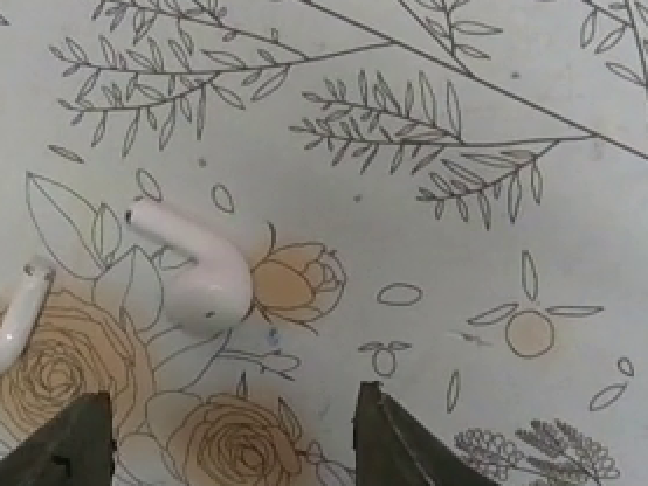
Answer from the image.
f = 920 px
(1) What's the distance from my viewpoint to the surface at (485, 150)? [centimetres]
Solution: I'd say 17.5 cm.
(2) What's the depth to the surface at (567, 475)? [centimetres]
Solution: It's about 18.2 cm away.
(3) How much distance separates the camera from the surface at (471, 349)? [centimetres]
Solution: It's about 18.1 cm away.
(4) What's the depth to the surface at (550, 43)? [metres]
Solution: It's about 0.171 m away.
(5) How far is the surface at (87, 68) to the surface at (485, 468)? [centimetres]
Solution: Roughly 11.3 cm.
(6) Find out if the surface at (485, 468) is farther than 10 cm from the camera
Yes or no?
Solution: yes
